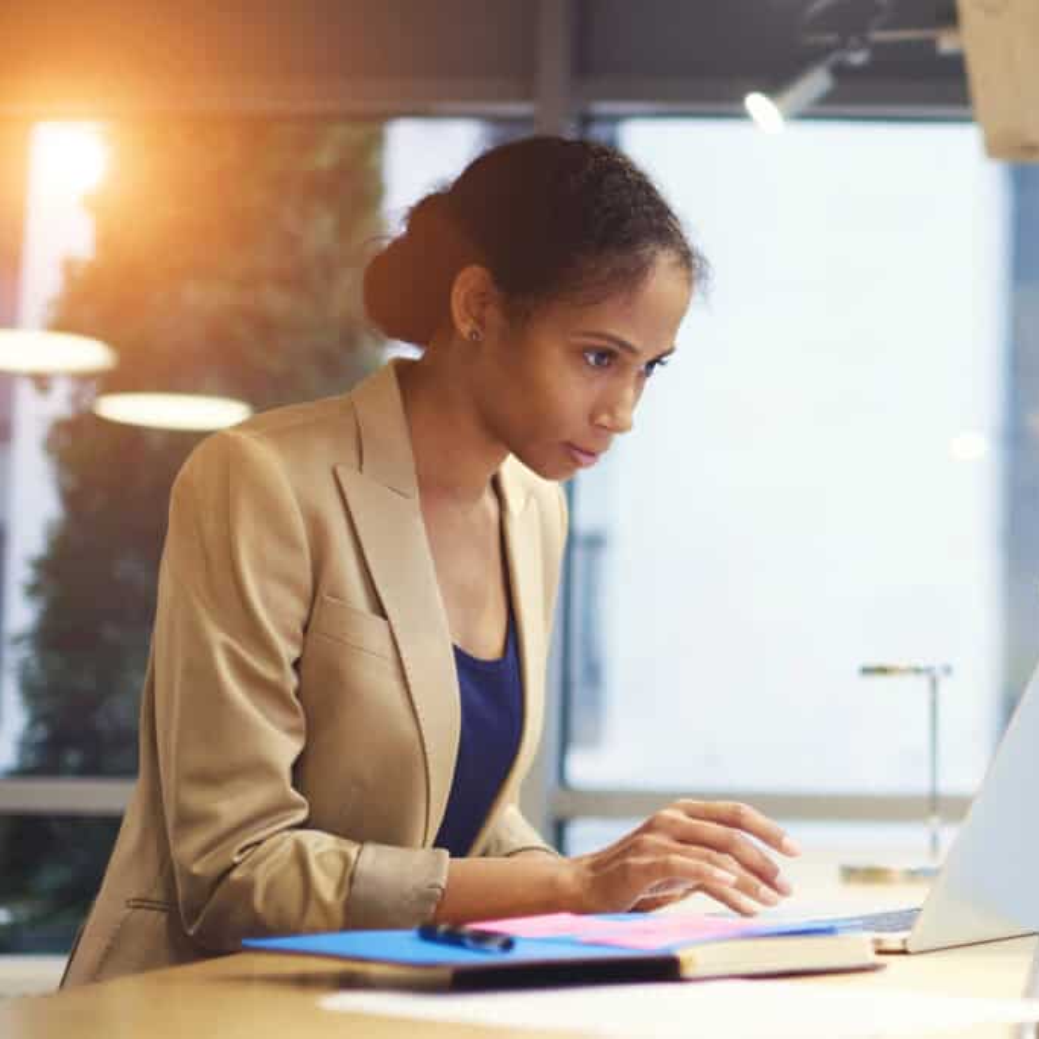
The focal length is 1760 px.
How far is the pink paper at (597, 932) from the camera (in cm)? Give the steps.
Edge pixels: (470, 929), (758, 922)
Actual span parallel to the image plane ≈ 21.6 cm
Span in pixels = √((758 - 470)² + (929 - 922)²) = 288 px
Depth = focal length · actual span / span in pixels = 1760 · 21.6 / 288 = 132.0 cm
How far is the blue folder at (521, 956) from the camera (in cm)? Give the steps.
Edge pixels: (242, 948), (834, 922)
Actual span parallel to the image plane ≈ 39.5 cm
Span in pixels = √((834 - 242)² + (948 - 922)²) = 593 px
Depth = focal length · actual span / span in pixels = 1760 · 39.5 / 593 = 117.2 cm
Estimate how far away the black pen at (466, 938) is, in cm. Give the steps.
Edge pixels: (417, 931), (515, 945)
Actual span parallel to the image plane ≈ 6.6 cm
Span in pixels = √((515 - 417)² + (945 - 931)²) = 99 px
Depth = focal length · actual span / span in pixels = 1760 · 6.6 / 99 = 117.3 cm
